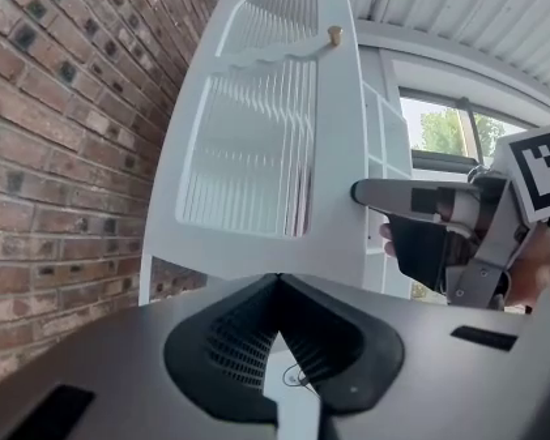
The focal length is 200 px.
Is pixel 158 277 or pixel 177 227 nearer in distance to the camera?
pixel 177 227

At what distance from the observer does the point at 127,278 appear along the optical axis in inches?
20.99

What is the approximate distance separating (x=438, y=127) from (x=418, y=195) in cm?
200.4

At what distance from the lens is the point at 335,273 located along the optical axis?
19.1 cm

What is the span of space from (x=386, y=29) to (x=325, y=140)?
1.75 m

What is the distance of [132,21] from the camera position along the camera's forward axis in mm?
290

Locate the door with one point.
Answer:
[258, 144]

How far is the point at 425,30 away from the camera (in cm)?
89.1

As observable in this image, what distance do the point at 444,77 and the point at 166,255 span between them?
2.17 metres

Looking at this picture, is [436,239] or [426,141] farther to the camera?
[426,141]

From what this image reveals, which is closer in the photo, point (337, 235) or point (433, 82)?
point (337, 235)

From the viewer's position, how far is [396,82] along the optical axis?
3.438 ft

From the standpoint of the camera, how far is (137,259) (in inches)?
22.52

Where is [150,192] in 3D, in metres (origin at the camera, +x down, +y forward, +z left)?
(-0.075, 0.589, 0.408)

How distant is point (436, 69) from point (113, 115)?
2085 millimetres

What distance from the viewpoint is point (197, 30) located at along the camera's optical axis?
566 mm

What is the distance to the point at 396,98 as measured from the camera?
3.429 ft

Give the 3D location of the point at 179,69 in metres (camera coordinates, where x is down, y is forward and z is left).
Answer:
(-0.539, 0.556, 0.369)
